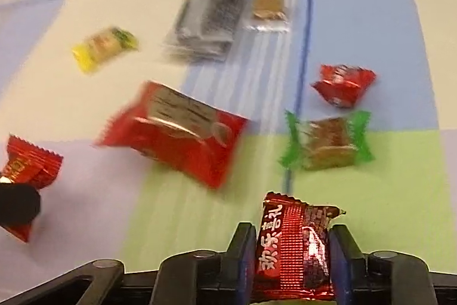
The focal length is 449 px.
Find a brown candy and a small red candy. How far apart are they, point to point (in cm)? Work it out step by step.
Brown candy: at (271, 8), depth ≈ 29.7 cm
Small red candy: at (344, 83), depth ≈ 22.9 cm
Difference across the image ≈ 7.1 cm
Depth difference = 29.7 − 22.9 = 6.8 cm
Straight-line distance = √(difference across the image² + depth difference²) = √(7.1² + 6.8²) = 9.8 cm
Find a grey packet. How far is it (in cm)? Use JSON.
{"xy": [210, 14], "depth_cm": 28.1}
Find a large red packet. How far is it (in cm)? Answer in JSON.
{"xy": [180, 131], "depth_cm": 20.4}
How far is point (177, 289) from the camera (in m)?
0.080
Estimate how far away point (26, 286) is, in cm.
18.2
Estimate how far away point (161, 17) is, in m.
0.320
